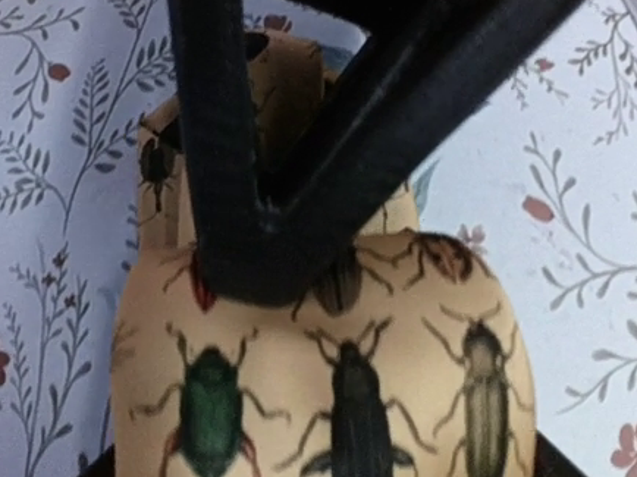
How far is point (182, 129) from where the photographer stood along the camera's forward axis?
0.07 m

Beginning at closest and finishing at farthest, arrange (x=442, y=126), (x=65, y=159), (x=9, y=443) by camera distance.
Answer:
(x=442, y=126), (x=9, y=443), (x=65, y=159)

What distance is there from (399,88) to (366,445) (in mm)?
51

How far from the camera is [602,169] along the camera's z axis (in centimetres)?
14.8

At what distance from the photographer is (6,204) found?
13.7cm

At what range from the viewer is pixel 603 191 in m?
0.15

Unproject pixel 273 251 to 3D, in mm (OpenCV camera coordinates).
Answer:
(-7, 2, 77)

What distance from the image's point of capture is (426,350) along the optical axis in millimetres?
75

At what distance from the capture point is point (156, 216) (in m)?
0.13

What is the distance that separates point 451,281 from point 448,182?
0.07 meters

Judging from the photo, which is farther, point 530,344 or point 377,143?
point 530,344

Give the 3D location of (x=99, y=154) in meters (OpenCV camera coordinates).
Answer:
(-0.069, -0.025, 0.144)

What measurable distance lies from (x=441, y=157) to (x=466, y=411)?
0.09m

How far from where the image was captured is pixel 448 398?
72 millimetres

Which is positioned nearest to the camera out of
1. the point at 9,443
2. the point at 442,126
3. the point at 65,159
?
the point at 442,126

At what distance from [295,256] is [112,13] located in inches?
5.72

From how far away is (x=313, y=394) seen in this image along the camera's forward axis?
2.82 inches

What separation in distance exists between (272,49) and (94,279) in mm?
79

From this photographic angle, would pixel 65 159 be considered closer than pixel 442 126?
No

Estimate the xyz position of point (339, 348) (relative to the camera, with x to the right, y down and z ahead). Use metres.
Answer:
(0.003, 0.017, 0.076)

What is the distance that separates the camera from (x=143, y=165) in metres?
0.14

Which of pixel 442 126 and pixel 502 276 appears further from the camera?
pixel 502 276

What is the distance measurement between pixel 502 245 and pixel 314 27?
0.10 m
